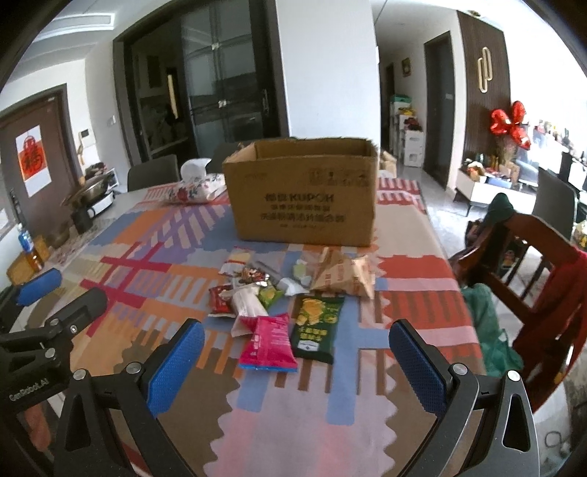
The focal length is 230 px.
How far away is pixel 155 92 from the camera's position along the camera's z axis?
1.87m

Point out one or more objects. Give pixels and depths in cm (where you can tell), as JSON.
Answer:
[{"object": "big cardboard box", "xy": [303, 191], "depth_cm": 31.3}, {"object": "tan paper bag", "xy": [343, 273], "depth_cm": 27.2}, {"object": "pink packet", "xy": [270, 343], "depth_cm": 20.5}, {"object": "dark green packet", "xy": [317, 327], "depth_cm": 23.4}, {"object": "bottle", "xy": [28, 244]}, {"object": "table", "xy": [154, 257], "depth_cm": 39.2}]

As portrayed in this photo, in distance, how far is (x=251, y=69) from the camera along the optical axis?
1.17 m

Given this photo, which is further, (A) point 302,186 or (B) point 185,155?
(B) point 185,155

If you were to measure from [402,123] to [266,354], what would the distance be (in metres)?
3.96

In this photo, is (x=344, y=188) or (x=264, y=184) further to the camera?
(x=264, y=184)

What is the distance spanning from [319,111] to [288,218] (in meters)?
1.22

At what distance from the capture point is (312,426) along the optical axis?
0.16m

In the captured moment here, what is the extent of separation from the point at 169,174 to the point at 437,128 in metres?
3.42

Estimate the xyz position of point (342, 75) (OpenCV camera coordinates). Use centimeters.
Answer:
(27.7, -108.3, 105.1)

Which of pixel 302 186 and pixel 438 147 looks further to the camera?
pixel 438 147

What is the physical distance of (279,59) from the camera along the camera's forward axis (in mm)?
1025

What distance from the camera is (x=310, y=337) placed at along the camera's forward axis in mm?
224

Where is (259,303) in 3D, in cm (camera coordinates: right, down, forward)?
(-4.4, 6.0, 26.2)

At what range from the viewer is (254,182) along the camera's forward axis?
1.048 feet

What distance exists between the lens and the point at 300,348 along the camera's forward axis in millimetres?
214

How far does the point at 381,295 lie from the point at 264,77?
1.58 m

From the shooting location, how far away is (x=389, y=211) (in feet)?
1.46
